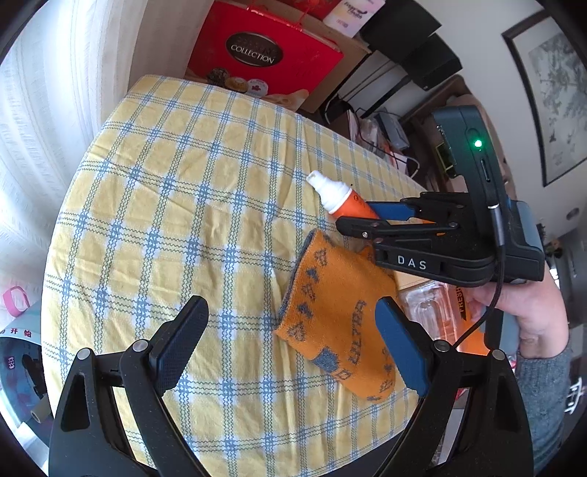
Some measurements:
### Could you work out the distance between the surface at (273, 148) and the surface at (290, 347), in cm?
Around 18.2 cm, point to point.

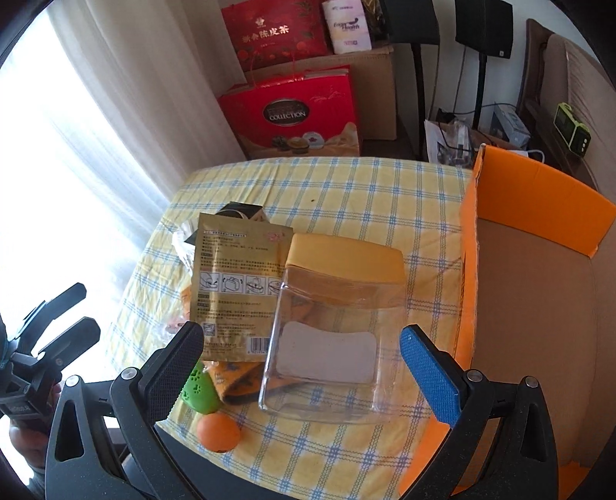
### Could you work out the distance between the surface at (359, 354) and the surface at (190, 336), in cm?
Around 14.1 cm, point to point.

